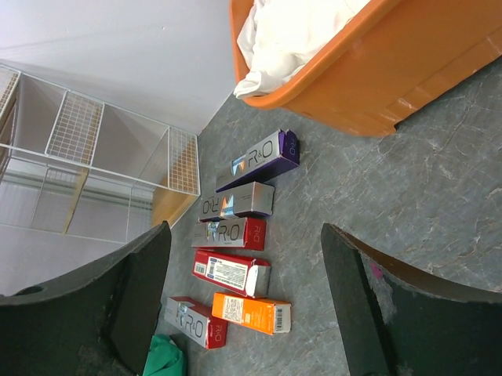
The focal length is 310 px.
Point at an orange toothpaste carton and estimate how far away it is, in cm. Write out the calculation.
Position in the image: (267, 316)
Opposite edges: (249, 328), (254, 299)
Size in the image = sqrt((254 - 249)^2 + (328 - 299)^2) = 29 px
True size: about 4.0 cm
Depth = focal length * true size / size in the image = 310 * 4.0 / 29 = 42.8 cm
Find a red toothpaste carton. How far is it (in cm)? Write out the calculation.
Position in the image: (243, 274)
Opposite edges: (228, 289), (233, 255)
Size in the image = sqrt((233 - 228)^2 + (289 - 255)^2) = 34 px
True size: about 5.3 cm
Depth = focal length * true size / size in the image = 310 * 5.3 / 34 = 48.3 cm
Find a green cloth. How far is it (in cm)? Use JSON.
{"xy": [166, 359], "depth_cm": 57.1}
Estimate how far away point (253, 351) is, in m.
0.455
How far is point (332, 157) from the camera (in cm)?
41.8
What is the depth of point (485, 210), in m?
0.260
